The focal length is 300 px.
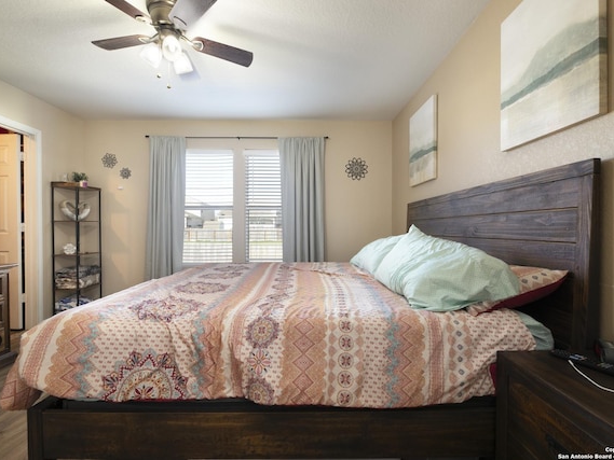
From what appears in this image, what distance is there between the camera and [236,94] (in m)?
3.04

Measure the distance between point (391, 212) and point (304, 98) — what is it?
177cm

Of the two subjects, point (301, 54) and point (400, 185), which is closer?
point (301, 54)

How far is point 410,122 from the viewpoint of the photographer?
3108mm

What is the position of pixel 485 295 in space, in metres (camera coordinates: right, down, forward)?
(0.73, 0.27, 1.22)

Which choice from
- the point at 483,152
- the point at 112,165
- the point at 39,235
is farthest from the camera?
the point at 112,165

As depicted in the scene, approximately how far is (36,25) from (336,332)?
109 inches

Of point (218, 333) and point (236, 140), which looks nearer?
point (218, 333)

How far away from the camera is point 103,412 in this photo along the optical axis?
1.18m

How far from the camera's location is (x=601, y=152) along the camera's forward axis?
1141 mm

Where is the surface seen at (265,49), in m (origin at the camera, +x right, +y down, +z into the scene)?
(-0.31, -1.39, 2.28)

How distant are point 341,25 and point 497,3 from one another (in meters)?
0.93

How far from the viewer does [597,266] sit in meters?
1.12

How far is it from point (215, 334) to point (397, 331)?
2.37 feet

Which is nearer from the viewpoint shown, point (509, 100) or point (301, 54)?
point (509, 100)

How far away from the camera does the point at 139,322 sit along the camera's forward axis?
46.8 inches

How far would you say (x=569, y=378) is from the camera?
0.89 meters

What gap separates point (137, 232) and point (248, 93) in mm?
2293

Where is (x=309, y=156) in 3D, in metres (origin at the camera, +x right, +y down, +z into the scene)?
(0.03, -0.93, 3.77)

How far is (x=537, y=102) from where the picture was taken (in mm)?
1423

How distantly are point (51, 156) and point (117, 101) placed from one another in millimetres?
1020

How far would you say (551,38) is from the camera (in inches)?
52.8

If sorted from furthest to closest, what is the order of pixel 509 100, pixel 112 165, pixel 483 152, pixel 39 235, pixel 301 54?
pixel 112 165 → pixel 39 235 → pixel 301 54 → pixel 483 152 → pixel 509 100
